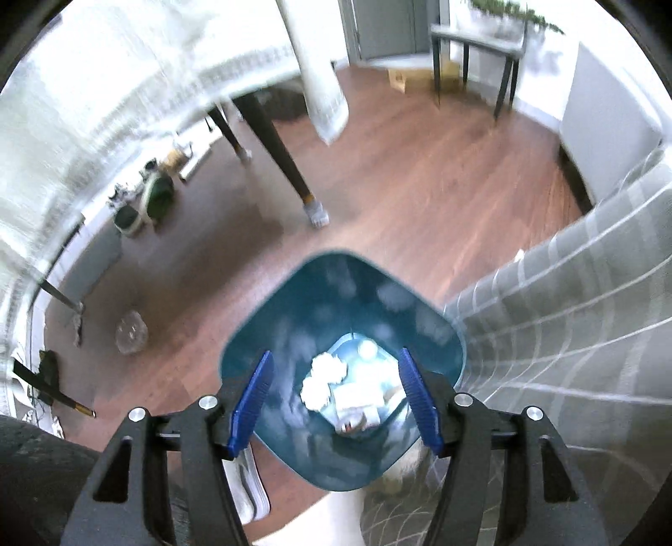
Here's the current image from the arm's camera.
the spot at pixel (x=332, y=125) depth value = 38.7 centimetres
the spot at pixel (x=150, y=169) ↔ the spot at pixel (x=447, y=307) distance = 144.7 centimetres
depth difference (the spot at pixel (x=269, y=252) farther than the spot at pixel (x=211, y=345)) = 10.4 centimetres
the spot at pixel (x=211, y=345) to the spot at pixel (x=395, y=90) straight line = 152.4 centimetres
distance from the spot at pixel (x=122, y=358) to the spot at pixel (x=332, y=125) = 90.1 centimetres
